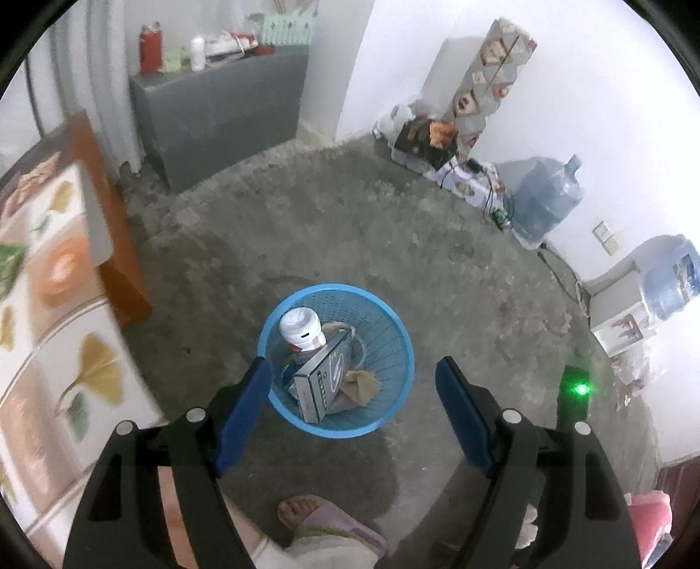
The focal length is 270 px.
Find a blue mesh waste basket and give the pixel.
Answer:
(393, 377)

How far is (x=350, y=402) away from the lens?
18.35 inches

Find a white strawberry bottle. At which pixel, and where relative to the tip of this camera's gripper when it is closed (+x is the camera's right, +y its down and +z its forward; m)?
[301,329], offset (-0.068, 0.014, 0.244)

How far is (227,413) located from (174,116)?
2.550ft

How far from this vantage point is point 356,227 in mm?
804

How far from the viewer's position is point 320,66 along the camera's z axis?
2.406 feet

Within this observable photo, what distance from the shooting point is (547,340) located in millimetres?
818

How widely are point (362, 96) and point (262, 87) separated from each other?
0.423 m

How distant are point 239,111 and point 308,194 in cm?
36.6

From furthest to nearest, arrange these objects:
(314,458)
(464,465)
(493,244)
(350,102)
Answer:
(493,244) → (350,102) → (464,465) → (314,458)

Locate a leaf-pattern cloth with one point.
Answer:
(57, 323)

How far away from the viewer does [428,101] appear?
107.8cm

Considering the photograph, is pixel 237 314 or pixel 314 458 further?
pixel 237 314

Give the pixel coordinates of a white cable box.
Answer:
[322,379]

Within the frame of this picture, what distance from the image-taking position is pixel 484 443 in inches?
2.61

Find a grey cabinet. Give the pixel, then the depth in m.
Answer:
[219, 110], 0.583 m

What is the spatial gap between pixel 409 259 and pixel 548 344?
64.4cm

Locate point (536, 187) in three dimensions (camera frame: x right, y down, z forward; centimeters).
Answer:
(78.9, -45.4, 88.1)

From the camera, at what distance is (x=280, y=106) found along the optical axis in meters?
0.745

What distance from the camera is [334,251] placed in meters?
0.746

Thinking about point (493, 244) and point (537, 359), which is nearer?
point (537, 359)

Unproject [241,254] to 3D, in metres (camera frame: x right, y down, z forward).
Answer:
(-0.290, -0.107, 0.671)
